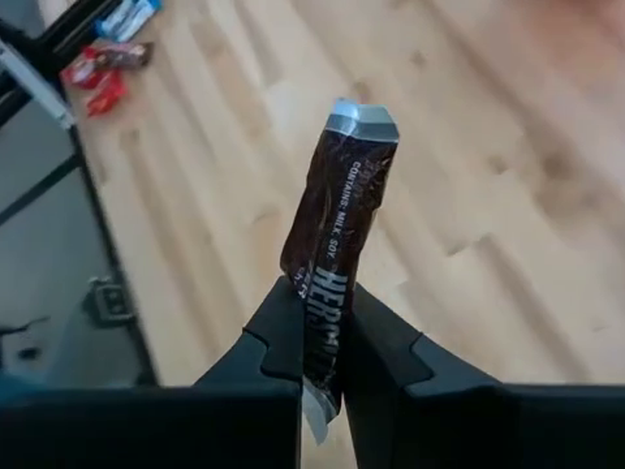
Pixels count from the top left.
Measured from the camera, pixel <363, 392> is 7.8 centimetres away.
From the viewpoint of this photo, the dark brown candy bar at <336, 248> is 8.6 centimetres away.
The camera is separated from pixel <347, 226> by 8.4 centimetres.
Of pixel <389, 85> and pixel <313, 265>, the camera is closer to pixel <313, 265>.
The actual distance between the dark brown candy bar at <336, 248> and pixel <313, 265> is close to 0.7 centimetres.
